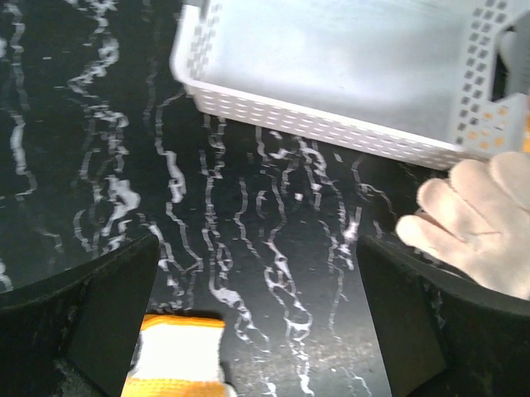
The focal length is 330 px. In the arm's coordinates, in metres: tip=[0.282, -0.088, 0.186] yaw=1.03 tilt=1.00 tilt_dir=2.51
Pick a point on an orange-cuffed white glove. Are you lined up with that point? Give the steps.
Orange-cuffed white glove: pixel (177, 364)
Where the gripper would land if it went straight down: (235, 242)
Error right in the image: about -0.052 m
Error up in the image: about -0.112 m
Image right, in the arm's axes = (cos(yaw), sin(yaw)) = (cos(1.03), sin(1.03)) = (0.515, 0.857)
Image up, in the arm's axes = (-sin(yaw), cos(yaw)) = (-0.857, 0.515)
Move = error right * image right + error up * image up = -0.052 * (0.515, 0.857) + (-0.112) * (-0.857, 0.515) = (0.069, -0.102) m
New position = tip + move = (0.282, -0.088) + (0.069, -0.102) = (0.351, -0.190) m
Length of the move = sqrt(0.069^2 + (-0.102)^2) = 0.123 m
Lined up (within 0.02 m)? 0.123 >= 0.02, so no
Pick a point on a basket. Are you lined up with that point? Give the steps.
Basket: pixel (400, 80)
Where the gripper would land if it went straight down: (235, 242)
Error right in the image: about 0.177 m
Error up in the image: about 0.176 m
Image right, in the arm's axes = (cos(yaw), sin(yaw)) = (cos(1.03), sin(1.03)) = (0.515, 0.857)
Image up, in the arm's axes = (-sin(yaw), cos(yaw)) = (-0.857, 0.515)
Move = error right * image right + error up * image up = 0.177 * (0.515, 0.857) + 0.176 * (-0.857, 0.515) = (-0.060, 0.242) m
New position = tip + move = (0.282, -0.088) + (-0.060, 0.242) = (0.222, 0.154) m
Length of the move = sqrt((-0.060)^2 + 0.242^2) = 0.249 m
Lined up (within 0.02 m)? 0.249 >= 0.02, so no
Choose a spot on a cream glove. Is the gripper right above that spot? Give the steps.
Cream glove: pixel (474, 225)
Where the gripper would land if it went straight down: (235, 242)
Error right in the image: about 0.182 m
Error up in the image: about 0.014 m
Image right, in the arm's axes = (cos(yaw), sin(yaw)) = (cos(1.03), sin(1.03)) = (0.515, 0.857)
Image up, in the arm's axes = (-sin(yaw), cos(yaw)) = (-0.857, 0.515)
Move = error right * image right + error up * image up = 0.182 * (0.515, 0.857) + 0.014 * (-0.857, 0.515) = (0.082, 0.163) m
New position = tip + move = (0.282, -0.088) + (0.082, 0.163) = (0.364, 0.075) m
Length of the move = sqrt(0.082^2 + 0.163^2) = 0.182 m
Lined up (within 0.02 m)? 0.182 >= 0.02, so no
